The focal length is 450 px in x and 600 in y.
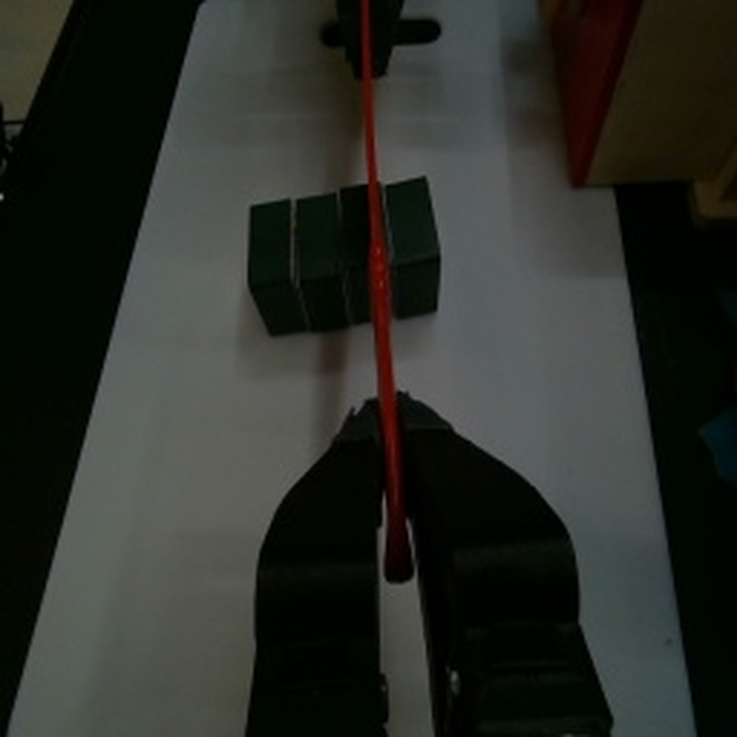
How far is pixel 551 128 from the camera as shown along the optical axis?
0.26 metres

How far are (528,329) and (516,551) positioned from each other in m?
0.16

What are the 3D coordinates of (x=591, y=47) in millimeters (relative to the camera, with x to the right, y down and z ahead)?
(107, -117, 217)

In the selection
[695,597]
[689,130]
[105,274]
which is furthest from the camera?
[105,274]

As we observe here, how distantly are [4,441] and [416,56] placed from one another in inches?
11.25

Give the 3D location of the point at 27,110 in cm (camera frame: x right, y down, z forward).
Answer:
(-23.3, -13.1, 30.1)

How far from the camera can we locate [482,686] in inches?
2.62

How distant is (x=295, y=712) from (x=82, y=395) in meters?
0.22

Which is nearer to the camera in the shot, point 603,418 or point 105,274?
point 603,418

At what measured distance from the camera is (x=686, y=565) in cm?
18.3

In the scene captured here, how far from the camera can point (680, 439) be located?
199mm

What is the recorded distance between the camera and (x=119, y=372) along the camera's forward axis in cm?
23.2

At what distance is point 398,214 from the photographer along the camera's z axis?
0.20m

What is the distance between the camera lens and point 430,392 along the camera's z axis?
21.6cm

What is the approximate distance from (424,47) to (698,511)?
0.814ft

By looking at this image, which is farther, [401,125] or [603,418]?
[401,125]

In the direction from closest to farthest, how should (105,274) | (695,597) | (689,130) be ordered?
(695,597)
(689,130)
(105,274)

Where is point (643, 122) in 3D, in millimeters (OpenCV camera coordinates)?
(129, -88, 211)

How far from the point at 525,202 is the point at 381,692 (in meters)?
0.22

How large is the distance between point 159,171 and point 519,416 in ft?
0.77

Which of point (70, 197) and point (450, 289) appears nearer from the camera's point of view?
point (450, 289)

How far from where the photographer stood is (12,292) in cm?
25.4

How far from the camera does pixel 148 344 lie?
0.24 metres
